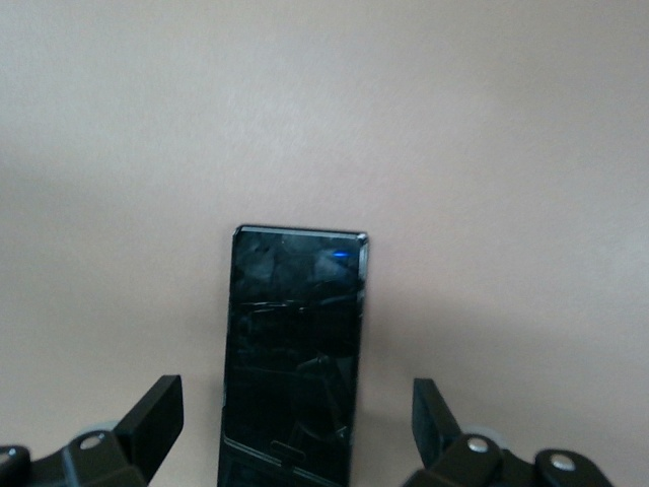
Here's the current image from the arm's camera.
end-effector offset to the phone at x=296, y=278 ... left 4 mm, then up 38 mm, then forward 43 mm
